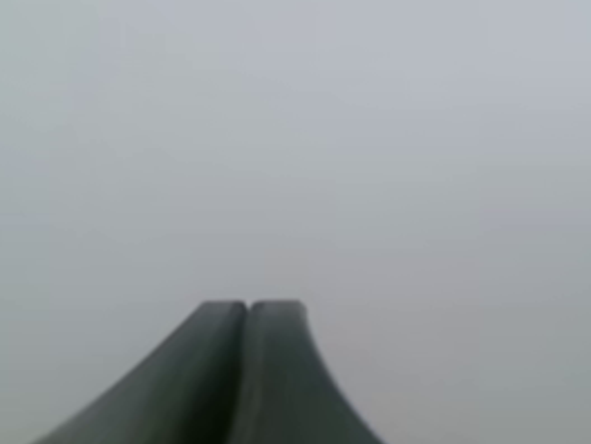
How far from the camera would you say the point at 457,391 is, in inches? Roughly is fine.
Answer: The point at 457,391 sits about 22 inches away.
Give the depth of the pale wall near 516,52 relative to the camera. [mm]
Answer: Approximately 557 millimetres.
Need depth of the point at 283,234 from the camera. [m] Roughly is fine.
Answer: Approximately 0.56 metres.
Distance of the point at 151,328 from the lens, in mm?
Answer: About 561 millimetres.
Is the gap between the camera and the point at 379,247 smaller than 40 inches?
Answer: Yep.
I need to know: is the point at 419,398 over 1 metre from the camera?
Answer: Nope.
